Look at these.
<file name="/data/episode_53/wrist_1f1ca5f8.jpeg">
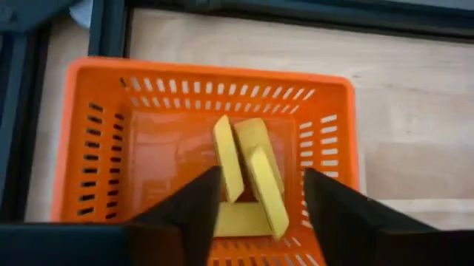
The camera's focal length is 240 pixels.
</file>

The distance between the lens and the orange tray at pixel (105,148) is 14.0 cm.
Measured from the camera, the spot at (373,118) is 20.2 cm away.
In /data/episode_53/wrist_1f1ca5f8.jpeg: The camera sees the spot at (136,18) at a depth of 18.2 cm.
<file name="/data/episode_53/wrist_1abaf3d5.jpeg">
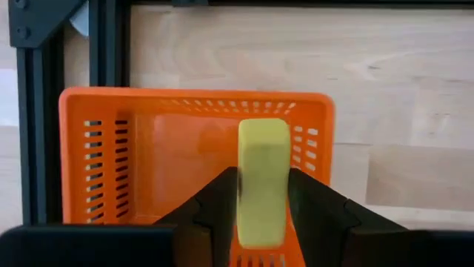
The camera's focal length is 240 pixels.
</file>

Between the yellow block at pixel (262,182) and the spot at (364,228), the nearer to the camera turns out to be the spot at (364,228).
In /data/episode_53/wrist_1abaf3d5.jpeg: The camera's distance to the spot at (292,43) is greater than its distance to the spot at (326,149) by 5.0 cm.
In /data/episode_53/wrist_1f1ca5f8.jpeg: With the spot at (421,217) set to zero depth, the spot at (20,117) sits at -4.7 cm.
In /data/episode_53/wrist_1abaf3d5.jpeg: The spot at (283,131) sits 10.2 cm from the camera.
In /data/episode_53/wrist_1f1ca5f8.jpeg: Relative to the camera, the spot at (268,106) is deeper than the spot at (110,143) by 2.2 cm.
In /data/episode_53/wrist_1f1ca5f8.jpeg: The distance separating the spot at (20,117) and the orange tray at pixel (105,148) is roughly 6.3 cm.
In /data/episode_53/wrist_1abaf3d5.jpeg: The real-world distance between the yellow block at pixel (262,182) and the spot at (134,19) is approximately 16.3 cm.
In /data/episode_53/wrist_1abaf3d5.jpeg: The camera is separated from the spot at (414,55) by 17.2 cm.
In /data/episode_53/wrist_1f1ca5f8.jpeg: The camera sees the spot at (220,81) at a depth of 13.5 cm.
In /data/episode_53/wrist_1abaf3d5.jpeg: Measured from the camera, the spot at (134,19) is 18.3 cm away.
